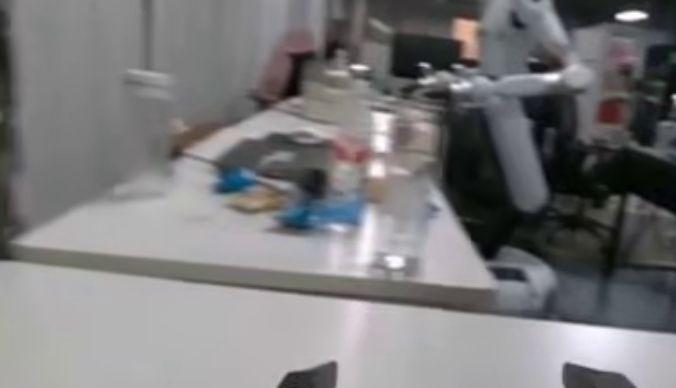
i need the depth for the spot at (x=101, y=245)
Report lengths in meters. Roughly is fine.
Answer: 0.76 meters
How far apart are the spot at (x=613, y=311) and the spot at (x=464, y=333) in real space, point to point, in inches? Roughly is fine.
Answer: 99 inches
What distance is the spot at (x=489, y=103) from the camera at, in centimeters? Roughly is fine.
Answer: 214 centimeters
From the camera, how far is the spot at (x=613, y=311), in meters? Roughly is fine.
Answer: 2.73 meters
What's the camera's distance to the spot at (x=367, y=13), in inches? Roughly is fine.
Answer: 213 inches
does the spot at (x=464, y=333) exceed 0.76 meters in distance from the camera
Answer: No
